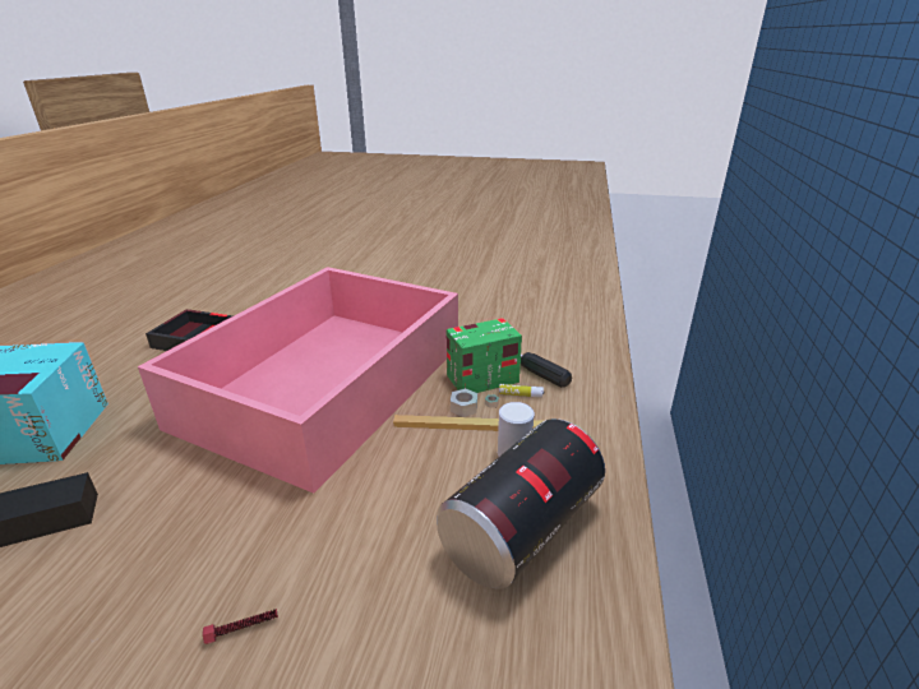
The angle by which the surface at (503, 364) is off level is 90 degrees.
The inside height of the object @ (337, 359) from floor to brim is 6.3 cm.
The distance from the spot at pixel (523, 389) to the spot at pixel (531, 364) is 4.4 cm.
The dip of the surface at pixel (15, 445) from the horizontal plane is 90 degrees.
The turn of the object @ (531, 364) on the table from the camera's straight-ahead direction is 43 degrees.
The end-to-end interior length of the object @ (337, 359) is 24.7 cm.
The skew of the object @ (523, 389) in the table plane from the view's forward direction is 81 degrees.
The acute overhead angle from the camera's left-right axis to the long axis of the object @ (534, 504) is 48 degrees.
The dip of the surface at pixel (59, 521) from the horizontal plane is 90 degrees.
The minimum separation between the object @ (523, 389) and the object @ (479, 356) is 0.4 cm.
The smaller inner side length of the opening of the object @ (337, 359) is 16.8 cm.
